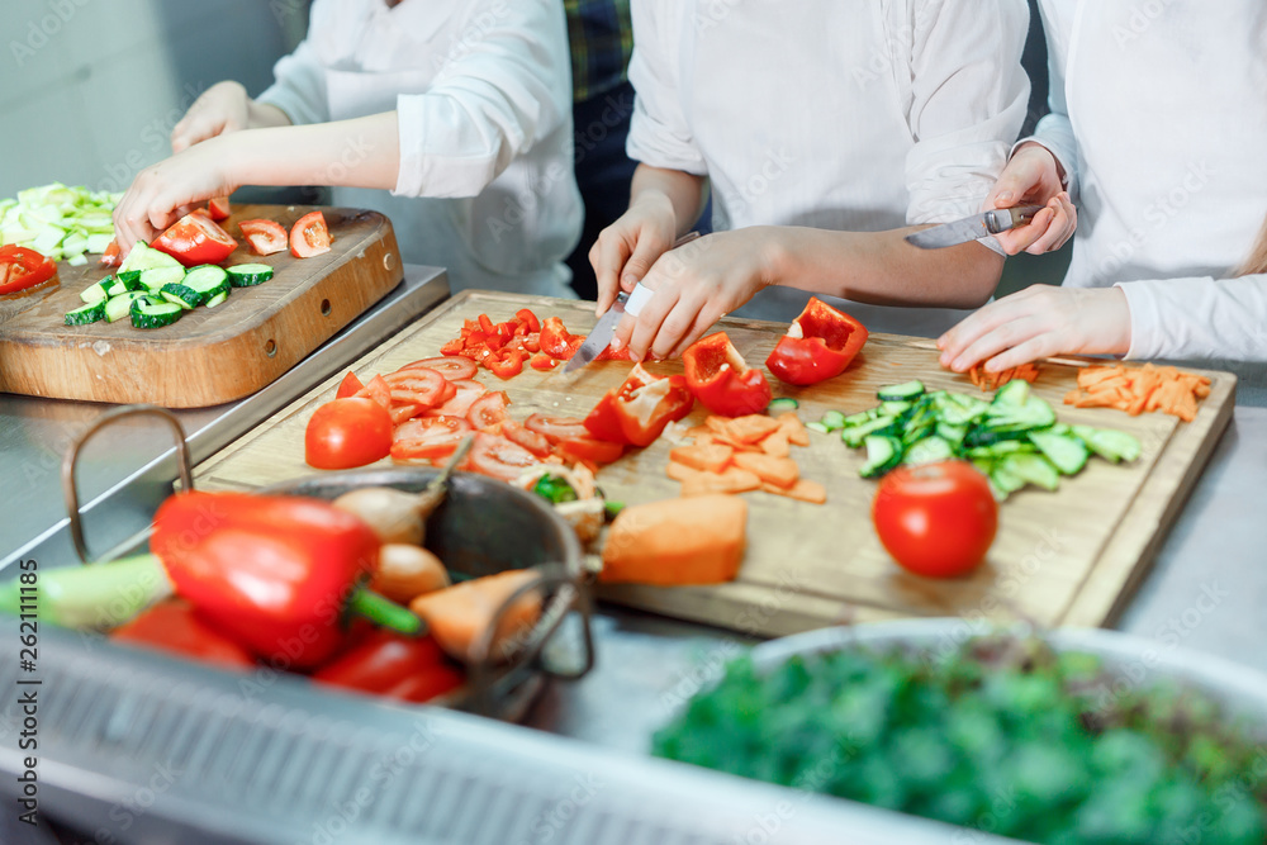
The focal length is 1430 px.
sensor-to-red bell pepper seen at (274,571) distance - 660 mm.
estimated width of the red bell pepper seen at (274,571) - 75 mm.
width (the whole red tomato seen at (936,517)) - 67 mm.
